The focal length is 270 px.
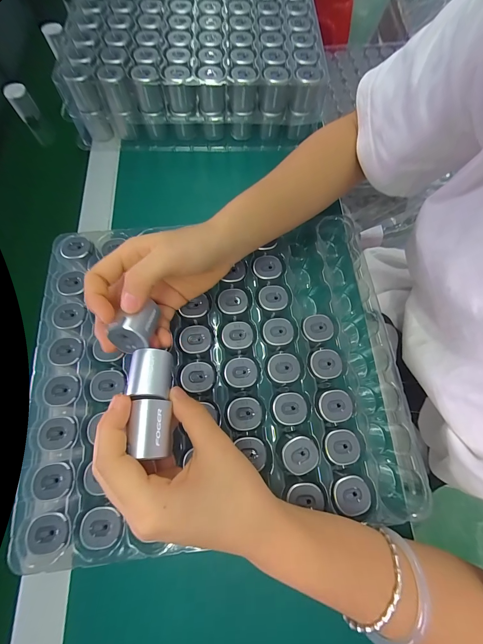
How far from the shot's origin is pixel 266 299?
275 mm

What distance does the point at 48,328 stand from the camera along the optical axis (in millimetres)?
257

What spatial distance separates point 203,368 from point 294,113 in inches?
13.95

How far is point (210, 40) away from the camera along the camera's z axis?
14.13 inches

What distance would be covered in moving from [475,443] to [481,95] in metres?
0.23

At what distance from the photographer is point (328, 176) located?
0.923ft

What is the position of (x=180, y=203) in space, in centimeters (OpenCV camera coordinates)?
(-11.1, -21.4, 49.5)

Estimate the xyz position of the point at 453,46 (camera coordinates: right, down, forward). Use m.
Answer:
(0.137, -0.178, 0.177)

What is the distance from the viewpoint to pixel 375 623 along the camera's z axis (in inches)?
6.55

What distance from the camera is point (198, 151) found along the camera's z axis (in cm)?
39.2

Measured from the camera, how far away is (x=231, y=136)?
393 millimetres

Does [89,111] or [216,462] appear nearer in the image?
[216,462]

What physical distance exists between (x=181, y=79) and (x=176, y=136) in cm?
6.8

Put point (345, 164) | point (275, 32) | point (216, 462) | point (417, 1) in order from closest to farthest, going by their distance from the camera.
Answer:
point (216, 462) < point (345, 164) < point (275, 32) < point (417, 1)

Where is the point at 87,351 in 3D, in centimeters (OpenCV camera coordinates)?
(-14.1, 2.7, 25.0)

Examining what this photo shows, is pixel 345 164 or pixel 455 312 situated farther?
pixel 345 164

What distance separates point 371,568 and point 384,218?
2.698 ft

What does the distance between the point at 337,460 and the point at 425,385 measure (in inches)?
4.01

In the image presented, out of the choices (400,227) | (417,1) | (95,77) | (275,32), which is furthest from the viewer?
(417,1)

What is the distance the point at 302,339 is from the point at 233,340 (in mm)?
66

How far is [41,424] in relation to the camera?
228 mm

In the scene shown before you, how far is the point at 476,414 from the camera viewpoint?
195 millimetres

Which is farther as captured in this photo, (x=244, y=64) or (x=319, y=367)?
(x=244, y=64)
